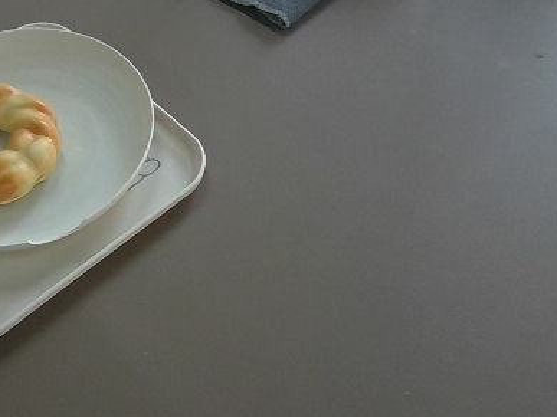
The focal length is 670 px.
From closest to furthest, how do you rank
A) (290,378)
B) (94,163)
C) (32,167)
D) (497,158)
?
1. (290,378)
2. (32,167)
3. (94,163)
4. (497,158)

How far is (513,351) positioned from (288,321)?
5.40 inches

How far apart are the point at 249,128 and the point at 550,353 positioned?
0.827 ft

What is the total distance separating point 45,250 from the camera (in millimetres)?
437

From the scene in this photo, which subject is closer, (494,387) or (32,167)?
(494,387)

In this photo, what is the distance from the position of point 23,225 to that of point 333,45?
0.290m

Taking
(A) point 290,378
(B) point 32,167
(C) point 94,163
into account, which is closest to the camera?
(A) point 290,378

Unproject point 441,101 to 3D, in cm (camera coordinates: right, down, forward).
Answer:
(12.6, -8.4, 53.5)

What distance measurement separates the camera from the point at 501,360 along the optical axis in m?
0.422

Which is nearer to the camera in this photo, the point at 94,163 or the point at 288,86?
the point at 94,163

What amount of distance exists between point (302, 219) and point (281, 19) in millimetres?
195

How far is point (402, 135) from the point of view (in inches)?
20.21

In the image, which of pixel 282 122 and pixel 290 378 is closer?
pixel 290 378

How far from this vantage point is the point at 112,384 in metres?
0.396

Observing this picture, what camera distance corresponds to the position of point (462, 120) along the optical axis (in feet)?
1.725

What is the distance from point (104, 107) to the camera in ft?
1.641

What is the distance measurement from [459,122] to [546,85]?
8.6 centimetres

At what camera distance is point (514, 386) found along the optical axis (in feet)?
1.359

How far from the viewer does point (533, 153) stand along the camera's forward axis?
0.512 meters

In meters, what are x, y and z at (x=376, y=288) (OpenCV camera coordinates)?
(0.063, 0.051, 0.443)

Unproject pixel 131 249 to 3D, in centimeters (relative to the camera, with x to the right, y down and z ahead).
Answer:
(-9.9, 2.8, 44.6)

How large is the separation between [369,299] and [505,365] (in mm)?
88

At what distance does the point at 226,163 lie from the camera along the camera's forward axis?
490 millimetres
